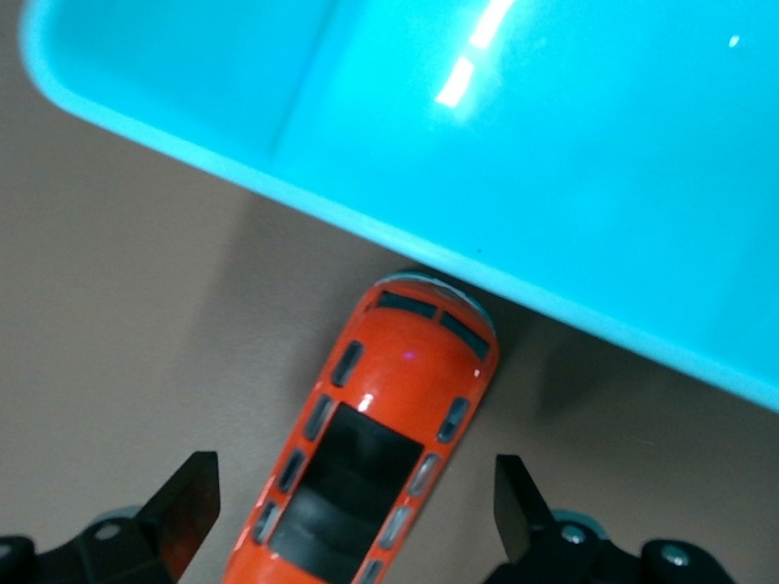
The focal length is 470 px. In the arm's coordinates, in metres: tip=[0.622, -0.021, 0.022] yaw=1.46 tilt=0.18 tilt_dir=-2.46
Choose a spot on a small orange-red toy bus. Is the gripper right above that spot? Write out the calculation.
Small orange-red toy bus: pixel (371, 450)
Spot straight below the gripper: (361, 465)
Gap right in the picture: about 0.008 m
Gap up in the picture: about 0.013 m
Picture right, in the arm's axes = (cos(yaw), sin(yaw)) = (cos(1.46), sin(1.46)) = (0.111, 0.994)
Picture up, in the arm's axes = (-sin(yaw), cos(yaw)) = (-0.994, 0.111)
Move = gap right * picture right + gap up * picture up = 0.008 * (0.111, 0.994) + 0.013 * (-0.994, 0.111) = (-0.012, 0.009) m
New position = tip + move = (0.622, -0.021) + (-0.012, 0.009) = (0.610, -0.012) m
Length of the move = sqrt((-0.012)^2 + 0.009^2) = 0.015 m
Lined up (within 0.02 m)? 0.015 < 0.02, so yes
